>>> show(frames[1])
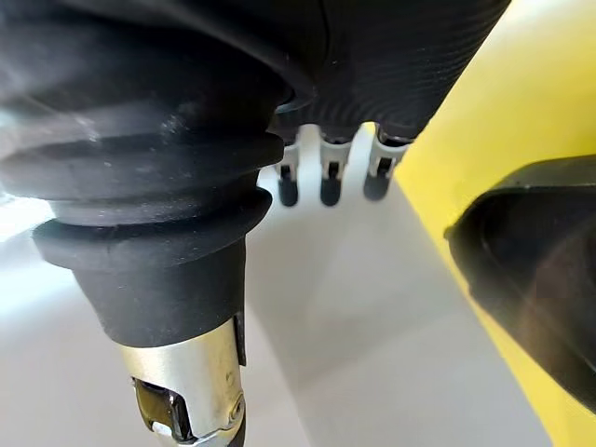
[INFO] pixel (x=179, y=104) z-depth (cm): 4.5
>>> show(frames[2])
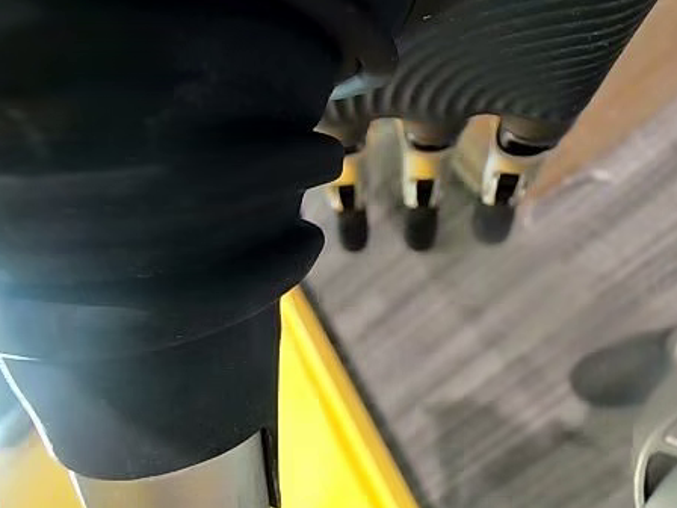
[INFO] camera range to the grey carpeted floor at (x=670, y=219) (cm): 52.2
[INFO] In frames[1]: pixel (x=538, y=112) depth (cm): 17.7
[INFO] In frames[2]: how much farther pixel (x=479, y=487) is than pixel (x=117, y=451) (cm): 45.5
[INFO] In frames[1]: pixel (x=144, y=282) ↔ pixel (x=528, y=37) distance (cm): 23.7
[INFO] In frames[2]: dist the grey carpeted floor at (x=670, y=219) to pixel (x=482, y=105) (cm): 54.2
